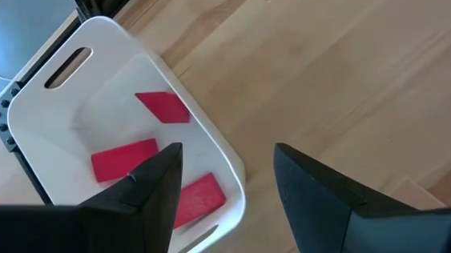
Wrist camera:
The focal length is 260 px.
Q1. Which way along the image's horizontal axis does the white tray at 81,118 need to go to meet the red block at 202,197? Reply with left or right.
A1. right

Q2. If the gripper were moved 7 cm forward, would its fingertips stop short of the red block at 202,197?
A2. yes

